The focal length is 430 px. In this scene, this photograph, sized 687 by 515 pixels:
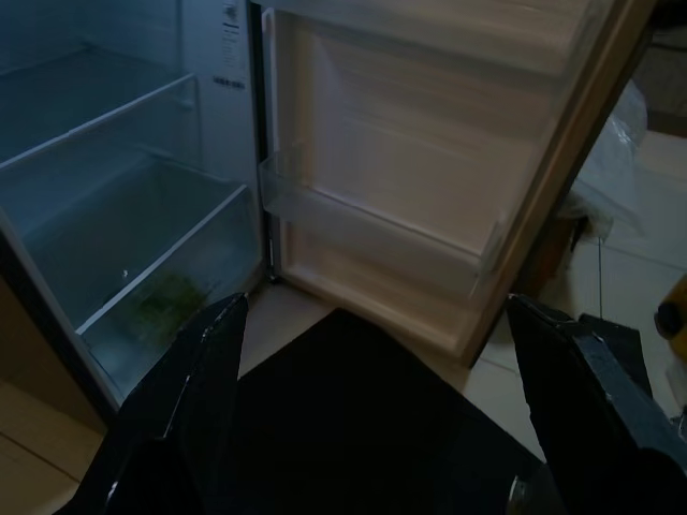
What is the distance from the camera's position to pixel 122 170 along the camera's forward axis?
872 mm

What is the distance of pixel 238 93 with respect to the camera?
0.752 m

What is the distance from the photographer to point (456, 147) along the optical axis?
65.5 centimetres

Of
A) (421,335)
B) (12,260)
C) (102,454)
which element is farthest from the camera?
(421,335)

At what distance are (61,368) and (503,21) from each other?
0.767m

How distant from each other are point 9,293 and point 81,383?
0.202m

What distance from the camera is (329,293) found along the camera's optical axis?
1.002 m

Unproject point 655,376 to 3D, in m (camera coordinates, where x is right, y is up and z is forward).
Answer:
(0.743, -0.293, 1.008)

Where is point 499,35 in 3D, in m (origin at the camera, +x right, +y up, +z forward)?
(0.194, 0.277, 0.534)

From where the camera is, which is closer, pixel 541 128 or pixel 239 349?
pixel 239 349

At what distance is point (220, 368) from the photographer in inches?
3.46

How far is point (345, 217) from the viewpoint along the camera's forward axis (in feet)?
2.656

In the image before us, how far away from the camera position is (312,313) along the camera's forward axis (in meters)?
1.052

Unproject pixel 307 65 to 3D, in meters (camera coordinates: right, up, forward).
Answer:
(-0.063, 0.308, 0.691)

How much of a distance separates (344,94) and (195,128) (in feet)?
1.025

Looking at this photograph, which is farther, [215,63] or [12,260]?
[215,63]

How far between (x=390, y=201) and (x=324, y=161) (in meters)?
0.145

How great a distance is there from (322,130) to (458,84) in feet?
0.853

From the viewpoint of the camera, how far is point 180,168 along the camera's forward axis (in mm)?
884

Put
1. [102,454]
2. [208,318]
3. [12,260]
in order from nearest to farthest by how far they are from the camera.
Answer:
[102,454]
[208,318]
[12,260]

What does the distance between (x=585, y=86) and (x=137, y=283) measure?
0.725m

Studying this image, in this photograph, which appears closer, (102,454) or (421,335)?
(102,454)

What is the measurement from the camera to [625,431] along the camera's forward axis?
6.5cm
